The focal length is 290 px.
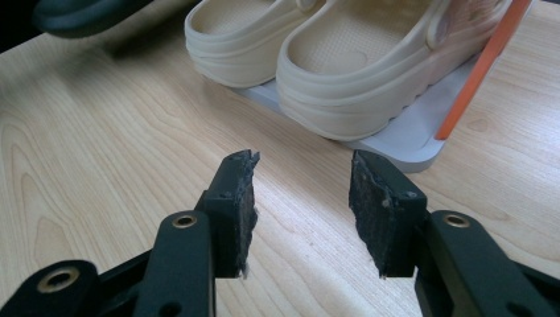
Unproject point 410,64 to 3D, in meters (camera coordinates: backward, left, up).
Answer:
(-0.180, -0.082, 0.059)

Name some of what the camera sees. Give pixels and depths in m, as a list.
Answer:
- cream clogs (344, 60): 0.211 m
- grey base plate (410, 141): 0.197 m

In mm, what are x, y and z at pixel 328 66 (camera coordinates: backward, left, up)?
(-210, -36, 67)

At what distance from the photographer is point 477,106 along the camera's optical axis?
0.220 meters

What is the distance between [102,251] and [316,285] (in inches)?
5.75

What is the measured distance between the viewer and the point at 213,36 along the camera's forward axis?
21.6cm

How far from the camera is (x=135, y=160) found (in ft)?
0.786

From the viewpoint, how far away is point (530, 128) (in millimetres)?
202

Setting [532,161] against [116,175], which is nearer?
[532,161]

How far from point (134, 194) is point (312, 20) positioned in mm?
186

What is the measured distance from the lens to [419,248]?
0.240 feet

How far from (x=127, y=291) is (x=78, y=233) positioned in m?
0.184

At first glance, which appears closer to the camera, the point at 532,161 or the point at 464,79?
the point at 532,161

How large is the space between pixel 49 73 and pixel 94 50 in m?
0.057

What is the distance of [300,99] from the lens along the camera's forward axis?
0.182 metres

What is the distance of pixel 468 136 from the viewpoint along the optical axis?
206mm

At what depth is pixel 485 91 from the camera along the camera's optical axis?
22.8 centimetres
